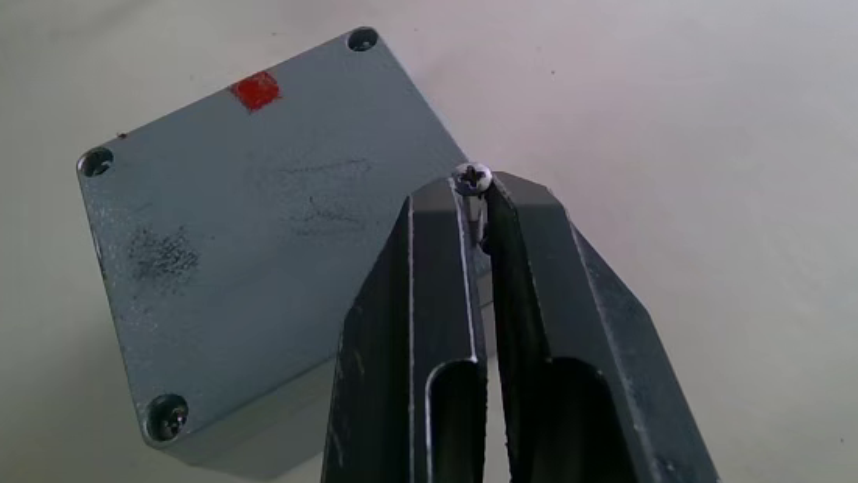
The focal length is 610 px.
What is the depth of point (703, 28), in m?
0.200
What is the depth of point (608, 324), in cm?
6.5
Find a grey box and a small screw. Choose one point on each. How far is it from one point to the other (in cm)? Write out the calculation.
Grey box: at (242, 211), depth ≈ 11.7 cm
Small screw: at (474, 178), depth ≈ 11.1 cm
Difference across the image ≈ 4.5 cm
Depth difference = 11.7 − 11.1 = 0.6 cm
Total distance = √(difference across the image² + depth difference²) = √(4.5² + 0.6²) = 4.5 cm
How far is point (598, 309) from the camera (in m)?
0.066
